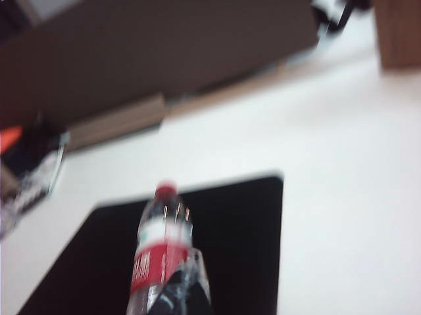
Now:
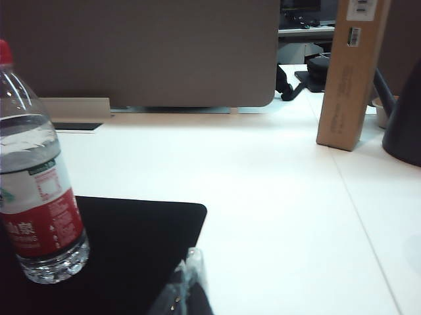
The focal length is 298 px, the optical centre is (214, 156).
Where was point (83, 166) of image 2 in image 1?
[160, 165]
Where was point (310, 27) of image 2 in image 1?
out of view
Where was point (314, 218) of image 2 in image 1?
[394, 156]
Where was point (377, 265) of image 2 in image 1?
out of view
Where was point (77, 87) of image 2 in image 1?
[132, 94]
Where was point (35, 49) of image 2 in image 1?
[87, 73]
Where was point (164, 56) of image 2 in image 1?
[196, 36]
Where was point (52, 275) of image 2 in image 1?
hidden
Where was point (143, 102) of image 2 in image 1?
[192, 87]
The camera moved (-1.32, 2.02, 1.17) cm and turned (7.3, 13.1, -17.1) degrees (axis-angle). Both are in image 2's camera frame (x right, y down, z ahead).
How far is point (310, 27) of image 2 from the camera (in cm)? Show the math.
Same point in image 1: out of view, so can't triangulate
Estimated depth ≈ 333.0 cm
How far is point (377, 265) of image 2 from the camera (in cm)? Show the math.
Same point in image 1: out of view, so can't triangulate
Estimated depth ≈ 30.7 cm
